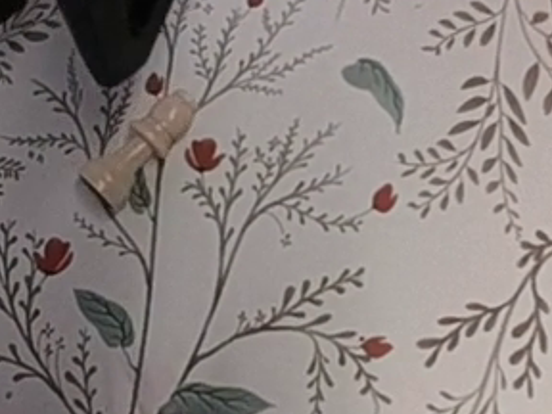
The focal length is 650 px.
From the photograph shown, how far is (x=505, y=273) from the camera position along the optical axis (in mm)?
181

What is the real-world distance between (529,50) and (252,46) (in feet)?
0.310

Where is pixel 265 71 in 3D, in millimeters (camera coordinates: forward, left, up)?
(210, 3, 44)

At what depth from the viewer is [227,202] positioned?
195 millimetres

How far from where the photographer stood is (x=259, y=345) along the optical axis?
180 millimetres

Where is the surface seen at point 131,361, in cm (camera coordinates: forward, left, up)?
(18.1, 4.1, -4.5)

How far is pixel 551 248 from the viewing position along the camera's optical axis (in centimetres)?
18.2

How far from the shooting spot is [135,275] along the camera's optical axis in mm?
190

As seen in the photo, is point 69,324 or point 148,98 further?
point 148,98

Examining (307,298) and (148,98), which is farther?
(148,98)

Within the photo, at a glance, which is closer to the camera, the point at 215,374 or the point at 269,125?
the point at 215,374

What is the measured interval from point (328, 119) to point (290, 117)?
1.2 centimetres

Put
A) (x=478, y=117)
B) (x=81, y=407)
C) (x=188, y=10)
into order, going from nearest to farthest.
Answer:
1. (x=81, y=407)
2. (x=478, y=117)
3. (x=188, y=10)

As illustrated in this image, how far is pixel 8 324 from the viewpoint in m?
0.187

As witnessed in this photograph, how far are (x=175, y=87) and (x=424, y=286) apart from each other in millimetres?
102

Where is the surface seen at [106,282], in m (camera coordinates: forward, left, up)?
(0.189, 0.050, -0.023)

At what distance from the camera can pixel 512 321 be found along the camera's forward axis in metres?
0.176

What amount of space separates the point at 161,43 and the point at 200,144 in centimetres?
4.3

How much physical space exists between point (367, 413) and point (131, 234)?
3.40 inches

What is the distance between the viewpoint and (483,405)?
0.555 ft

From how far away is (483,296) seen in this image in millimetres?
179

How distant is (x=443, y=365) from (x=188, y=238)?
8.2 cm

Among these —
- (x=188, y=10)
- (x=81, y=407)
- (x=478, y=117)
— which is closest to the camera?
(x=81, y=407)
